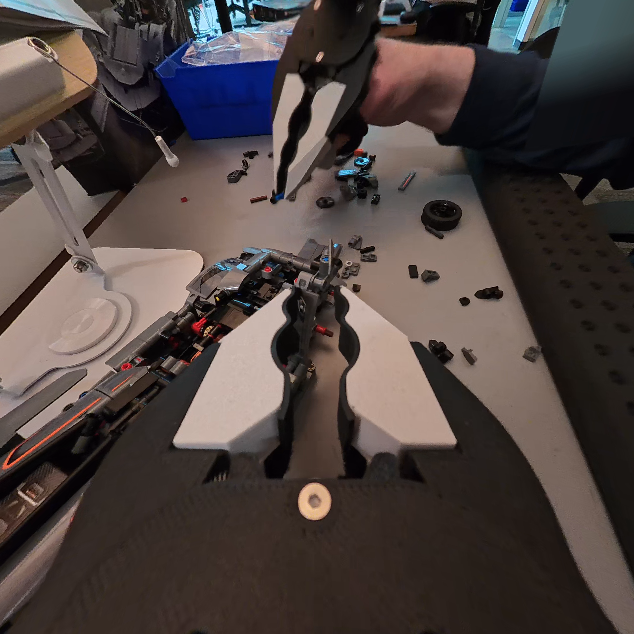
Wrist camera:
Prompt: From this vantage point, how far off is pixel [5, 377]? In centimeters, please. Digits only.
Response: 23.0

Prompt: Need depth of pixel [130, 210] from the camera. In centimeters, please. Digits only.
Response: 37.6

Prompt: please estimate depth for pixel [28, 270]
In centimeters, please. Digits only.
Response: 31.7

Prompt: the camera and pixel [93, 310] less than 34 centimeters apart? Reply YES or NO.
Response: YES

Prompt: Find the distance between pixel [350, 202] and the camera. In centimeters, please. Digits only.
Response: 35.7

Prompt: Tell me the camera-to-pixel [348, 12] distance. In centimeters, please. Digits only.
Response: 21.3

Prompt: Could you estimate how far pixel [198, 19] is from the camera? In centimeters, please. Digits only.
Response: 316.7

